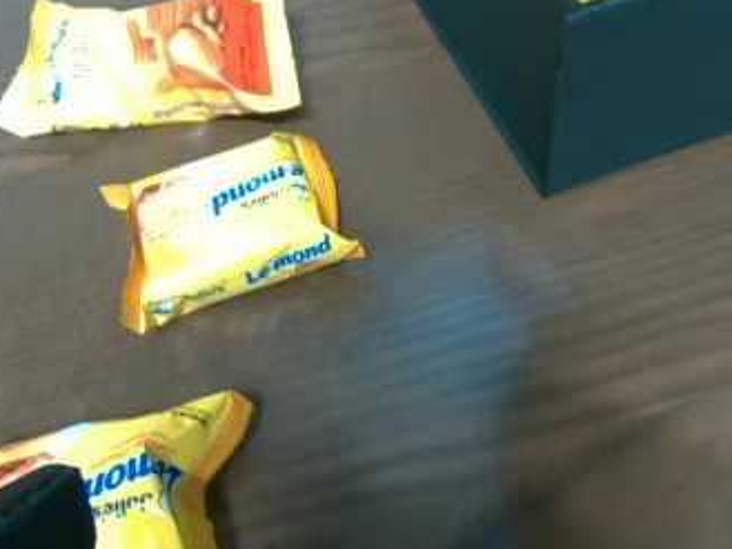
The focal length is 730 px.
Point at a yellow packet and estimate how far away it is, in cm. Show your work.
Location: (181, 61)
Edges: (18, 69), (290, 40)
Span in the image = √((290 − 18)² + (69 − 40)²) = 274 px
Physical span ≈ 11.3 cm
Depth = focal length × physical span / span in the image = 730 × 11.3 / 274 = 30.1 cm
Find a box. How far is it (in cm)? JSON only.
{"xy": [621, 76], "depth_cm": 22.5}
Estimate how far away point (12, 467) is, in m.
0.19
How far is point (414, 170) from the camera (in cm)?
27.5
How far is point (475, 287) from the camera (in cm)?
24.2
